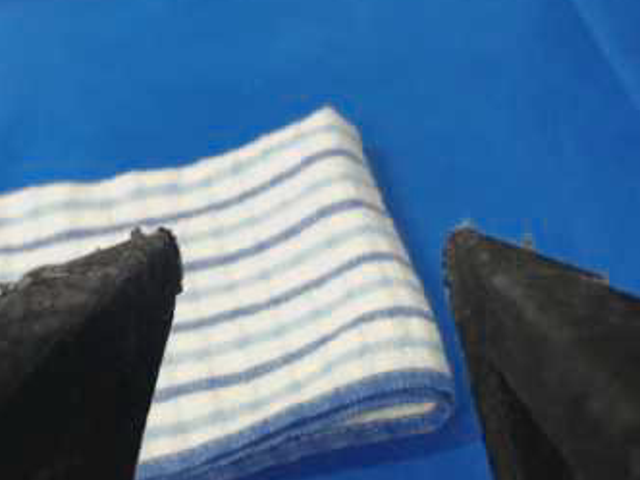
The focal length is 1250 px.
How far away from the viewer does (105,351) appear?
0.12 m

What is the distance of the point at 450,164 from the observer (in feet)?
1.58

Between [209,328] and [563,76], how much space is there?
0.19 meters

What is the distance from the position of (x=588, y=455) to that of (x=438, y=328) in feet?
1.09

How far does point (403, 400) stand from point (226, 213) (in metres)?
0.11

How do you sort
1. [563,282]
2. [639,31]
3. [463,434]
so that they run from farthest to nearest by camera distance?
[639,31], [463,434], [563,282]

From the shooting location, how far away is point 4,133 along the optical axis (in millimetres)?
520

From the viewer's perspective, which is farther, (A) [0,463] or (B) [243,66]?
(B) [243,66]

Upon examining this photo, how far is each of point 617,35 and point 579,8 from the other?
2.5 centimetres

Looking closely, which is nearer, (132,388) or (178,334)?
(132,388)

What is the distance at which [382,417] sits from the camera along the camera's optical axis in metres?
0.39

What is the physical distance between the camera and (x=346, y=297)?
418 millimetres

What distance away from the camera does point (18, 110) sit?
530 mm

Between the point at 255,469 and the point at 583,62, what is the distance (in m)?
0.23

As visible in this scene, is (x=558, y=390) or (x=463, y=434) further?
(x=463, y=434)

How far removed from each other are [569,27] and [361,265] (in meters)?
0.17

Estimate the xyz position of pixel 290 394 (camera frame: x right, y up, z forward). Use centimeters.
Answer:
(-0.9, -4.9, 39.7)

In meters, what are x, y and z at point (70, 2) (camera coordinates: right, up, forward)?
(-0.116, 0.110, 0.579)

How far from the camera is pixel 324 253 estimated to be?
0.43 m

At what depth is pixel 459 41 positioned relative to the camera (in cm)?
53.2

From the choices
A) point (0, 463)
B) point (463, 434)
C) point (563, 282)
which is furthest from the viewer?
point (463, 434)

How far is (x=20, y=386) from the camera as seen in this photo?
9.5 cm

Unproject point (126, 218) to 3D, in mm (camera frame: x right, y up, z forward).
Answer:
(-72, 8, 468)
